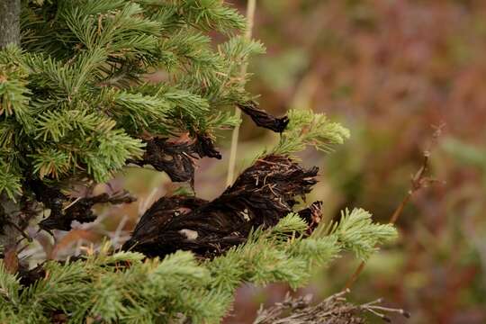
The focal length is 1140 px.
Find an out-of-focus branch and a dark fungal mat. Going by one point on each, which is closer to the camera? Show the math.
Out-of-focus branch: at (399, 211), depth ≈ 117.3 cm
Dark fungal mat: at (227, 211), depth ≈ 95.8 cm
Compare the depths: 95.8 < 117.3
Closer: dark fungal mat
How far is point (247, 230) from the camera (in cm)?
93.7
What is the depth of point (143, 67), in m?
0.949
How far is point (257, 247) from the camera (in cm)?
88.2
